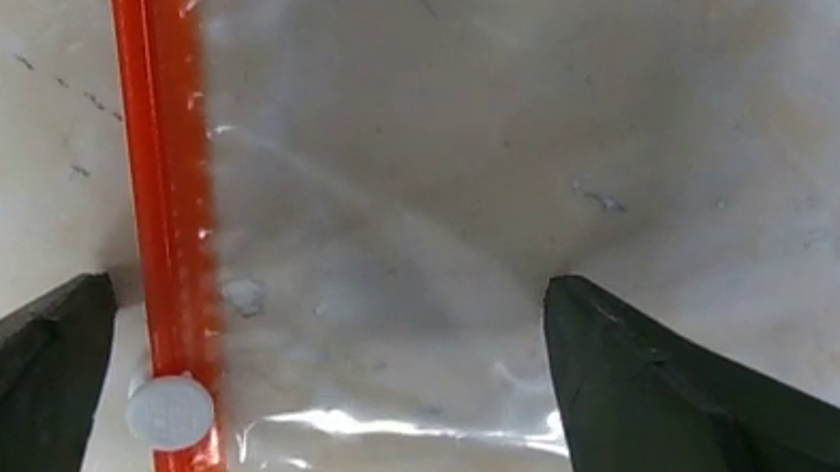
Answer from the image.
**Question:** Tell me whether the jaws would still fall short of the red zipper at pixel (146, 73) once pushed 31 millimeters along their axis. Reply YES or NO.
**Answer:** NO

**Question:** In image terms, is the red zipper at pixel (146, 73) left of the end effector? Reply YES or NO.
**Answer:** YES

